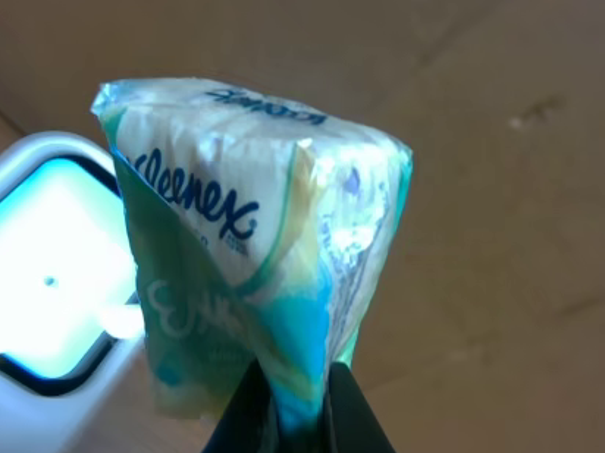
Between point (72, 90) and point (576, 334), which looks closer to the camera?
point (576, 334)

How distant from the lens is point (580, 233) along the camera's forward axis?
0.207 meters

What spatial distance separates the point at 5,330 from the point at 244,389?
0.137 m

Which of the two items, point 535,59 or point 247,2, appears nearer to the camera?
point 535,59

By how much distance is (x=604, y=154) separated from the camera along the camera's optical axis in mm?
184

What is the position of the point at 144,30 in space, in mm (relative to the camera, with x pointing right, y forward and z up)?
(-77, 231, 96)

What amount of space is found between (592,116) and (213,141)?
0.548ft

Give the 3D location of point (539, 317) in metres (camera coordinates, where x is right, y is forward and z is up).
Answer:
(0.122, 0.242, -0.047)

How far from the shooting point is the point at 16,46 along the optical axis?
0.270 meters

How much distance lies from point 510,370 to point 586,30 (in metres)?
0.188

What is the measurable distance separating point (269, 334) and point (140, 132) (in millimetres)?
37

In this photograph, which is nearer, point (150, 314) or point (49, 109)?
point (150, 314)

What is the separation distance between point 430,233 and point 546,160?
6.5 centimetres

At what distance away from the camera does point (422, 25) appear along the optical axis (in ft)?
0.595

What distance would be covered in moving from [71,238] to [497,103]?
18.0cm

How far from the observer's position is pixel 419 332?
0.280m

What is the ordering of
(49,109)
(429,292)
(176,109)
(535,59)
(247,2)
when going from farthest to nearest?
(49,109), (429,292), (247,2), (535,59), (176,109)

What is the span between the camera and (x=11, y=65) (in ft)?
0.918

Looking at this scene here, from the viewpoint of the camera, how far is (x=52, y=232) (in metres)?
0.191

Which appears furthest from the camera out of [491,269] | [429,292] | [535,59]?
[429,292]

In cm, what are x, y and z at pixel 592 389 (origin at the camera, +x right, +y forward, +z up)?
(15.9, 25.7, -8.9)

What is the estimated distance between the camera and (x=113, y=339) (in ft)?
0.629

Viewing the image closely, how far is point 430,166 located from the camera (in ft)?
0.706
